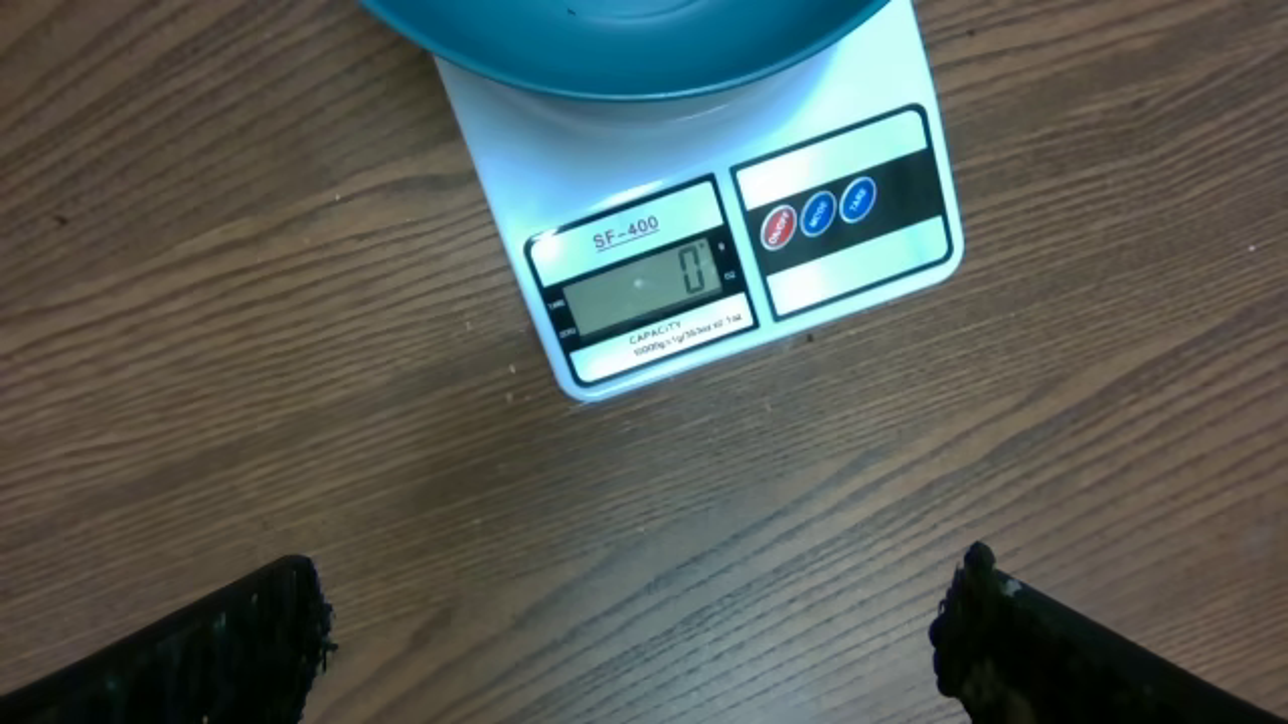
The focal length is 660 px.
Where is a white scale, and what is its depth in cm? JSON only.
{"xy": [721, 218], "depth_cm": 22.1}
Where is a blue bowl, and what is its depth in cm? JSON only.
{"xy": [578, 49], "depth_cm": 19.4}
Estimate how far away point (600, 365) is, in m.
0.231
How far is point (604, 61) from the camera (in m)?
0.189
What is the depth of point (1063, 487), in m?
0.262
